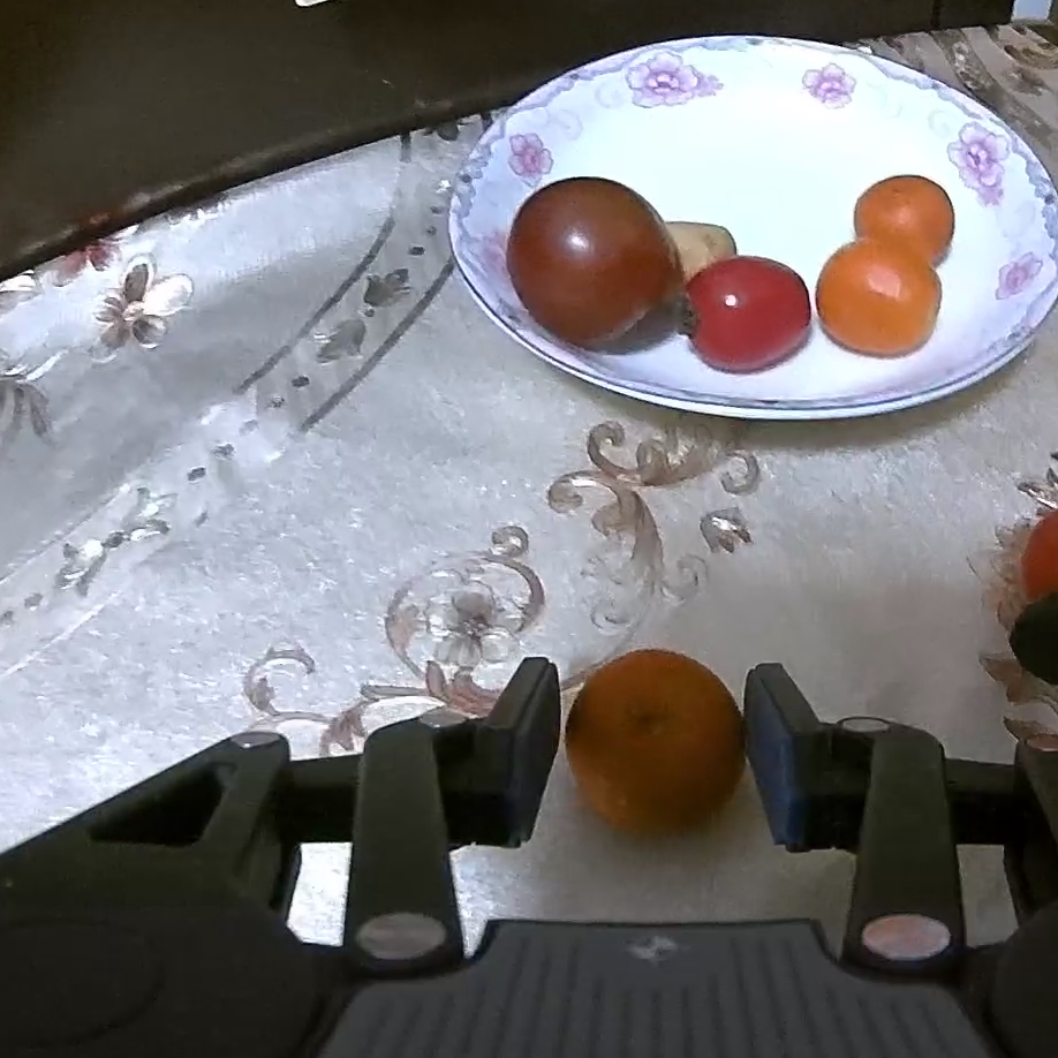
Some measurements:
<question>Can I get the width of the dark tomato at (589,251) in centimeters?</question>
<answer>3.9</answer>
<question>Give me the range from the camera to the dark tomato at (589,251). In centimeters, please.</question>
<answer>19.8</answer>
<question>Please report the distance between the lens and the small red tomato at (749,308). In centimeters, please.</question>
<answer>21.0</answer>
<question>what is distance between the flowered plate at (762,136) and the small red tomato at (749,308)
In centimeters, please.</question>
<answer>10.9</answer>
